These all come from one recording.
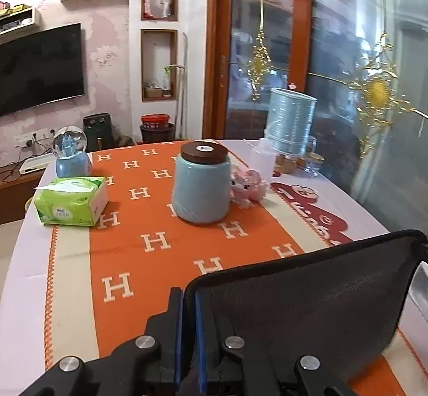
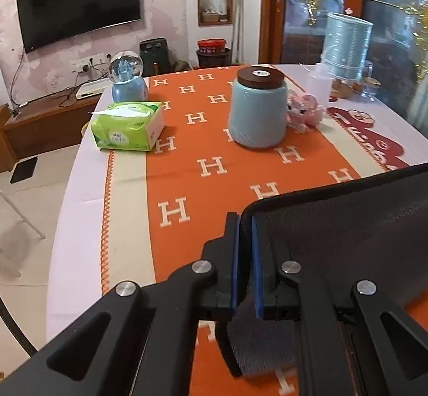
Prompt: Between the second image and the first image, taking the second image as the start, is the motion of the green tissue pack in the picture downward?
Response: yes

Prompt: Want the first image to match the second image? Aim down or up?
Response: down

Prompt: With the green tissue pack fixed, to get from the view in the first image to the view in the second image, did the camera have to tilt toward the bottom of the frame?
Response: yes

